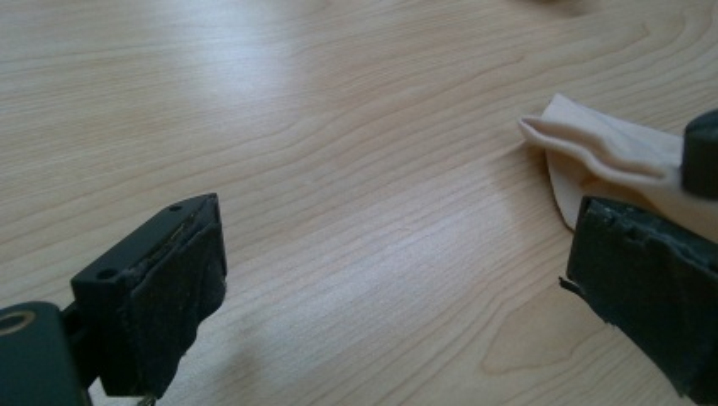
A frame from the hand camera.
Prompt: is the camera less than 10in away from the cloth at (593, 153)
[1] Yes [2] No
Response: 1

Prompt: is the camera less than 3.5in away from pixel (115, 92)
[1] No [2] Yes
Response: 1

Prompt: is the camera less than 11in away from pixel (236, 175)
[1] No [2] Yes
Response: 2

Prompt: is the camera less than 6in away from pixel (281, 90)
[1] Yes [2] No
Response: 2

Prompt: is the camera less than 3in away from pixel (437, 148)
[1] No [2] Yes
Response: 1

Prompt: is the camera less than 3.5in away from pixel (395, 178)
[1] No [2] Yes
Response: 1

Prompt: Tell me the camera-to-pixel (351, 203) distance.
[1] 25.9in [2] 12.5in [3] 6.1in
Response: 3

